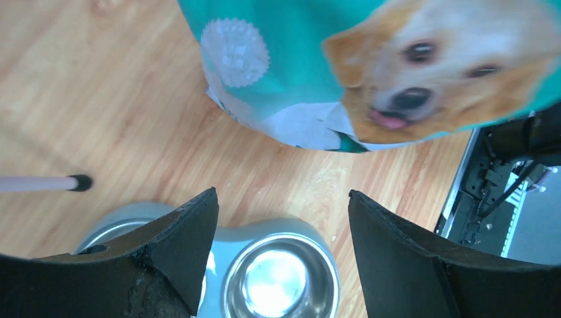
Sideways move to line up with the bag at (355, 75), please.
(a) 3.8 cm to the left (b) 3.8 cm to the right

b

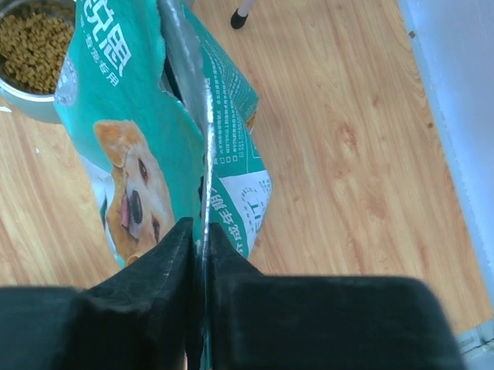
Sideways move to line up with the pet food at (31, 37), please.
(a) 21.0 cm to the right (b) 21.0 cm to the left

b

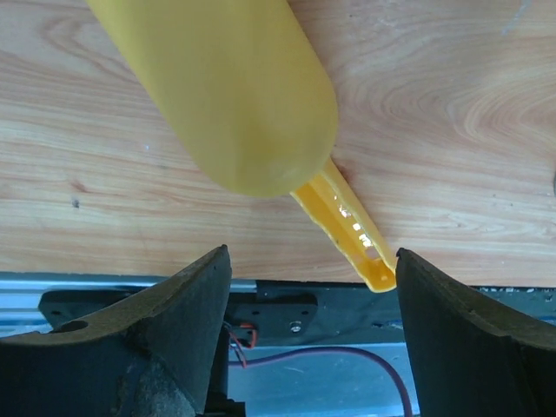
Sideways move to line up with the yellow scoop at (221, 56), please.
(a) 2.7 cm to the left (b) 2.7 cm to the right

a

